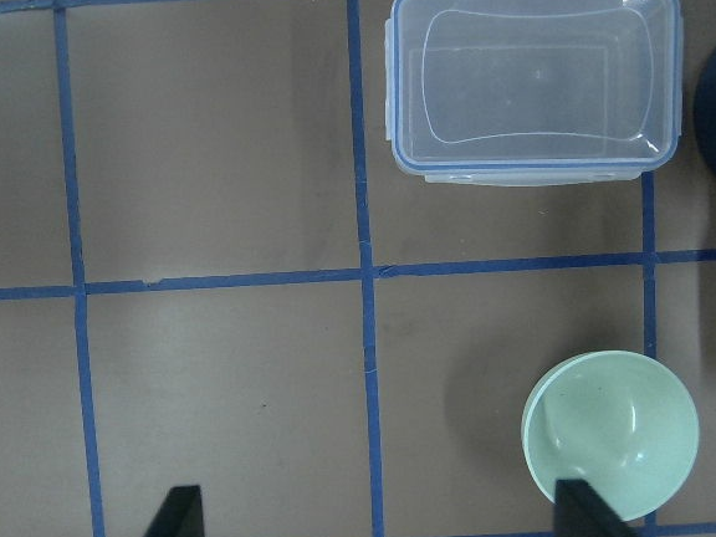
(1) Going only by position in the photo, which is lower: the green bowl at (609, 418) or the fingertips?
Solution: the fingertips
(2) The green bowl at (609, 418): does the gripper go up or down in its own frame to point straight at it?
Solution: down
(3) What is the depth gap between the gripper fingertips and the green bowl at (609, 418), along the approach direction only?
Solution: 32.3 centimeters
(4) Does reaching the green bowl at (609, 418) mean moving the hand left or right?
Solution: right
